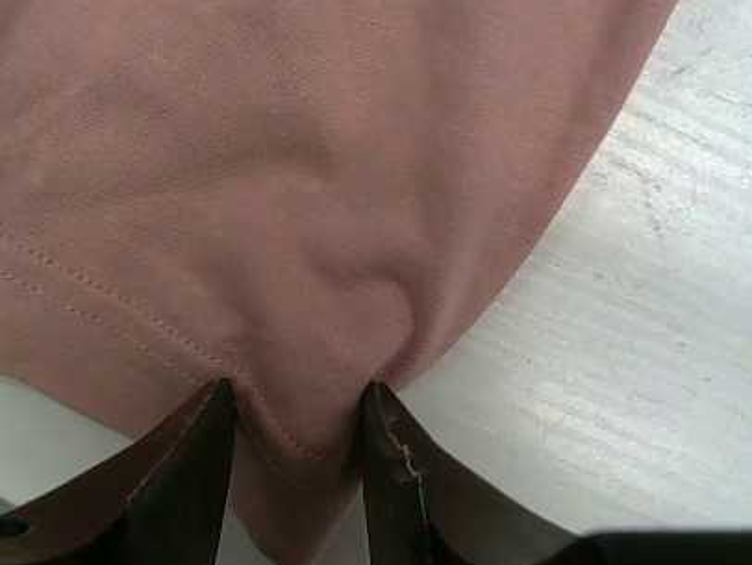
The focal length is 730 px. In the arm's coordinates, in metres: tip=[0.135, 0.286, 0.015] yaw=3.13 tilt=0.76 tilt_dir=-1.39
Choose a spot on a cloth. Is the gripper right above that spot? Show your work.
Cloth: at (143, 134)
Going straight down, the gripper lands at: (295, 402)
Offset right in the picture ≈ -0.030 m
Offset up in the picture ≈ 0.054 m
Picture right, in the arm's axes = (cos(yaw), sin(yaw)) = (cos(3.13), sin(3.13)) = (-1.000, 0.012)
Picture up, in the arm's axes = (-sin(yaw), cos(yaw)) = (-0.012, -1.000)
Move = offset right * picture right + offset up * picture up = -0.030 * (-1.000, 0.012) + 0.054 * (-0.012, -1.000) = (0.029, -0.054) m
Goal = tip + move = (0.135, 0.286) + (0.029, -0.054) = (0.164, 0.232) m
Distance to move = sqrt(0.029^2 + (-0.054)^2) = 0.061 m
Lined up (within 0.02 m)? 0.061 >= 0.02, so no
